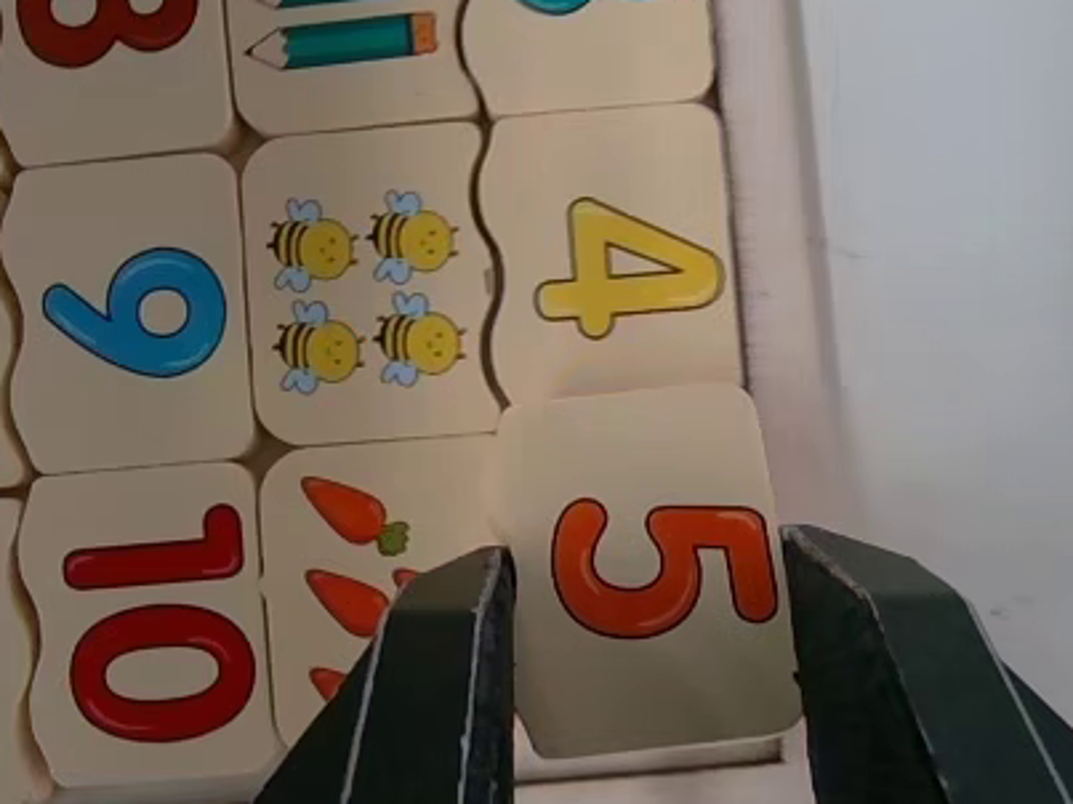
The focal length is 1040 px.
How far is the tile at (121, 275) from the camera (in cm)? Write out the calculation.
Physical size ≈ 3.5 cm
Endpoints: (113, 163), (137, 465)
Size in pixels = √((137 - 113)² + (465 - 163)²) = 303 px
Distance = focal length × physical size / size in pixels = 1040 × 3.5 / 303 = 12.0 cm
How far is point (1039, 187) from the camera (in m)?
0.118
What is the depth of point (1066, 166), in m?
0.118
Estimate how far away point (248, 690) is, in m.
0.119
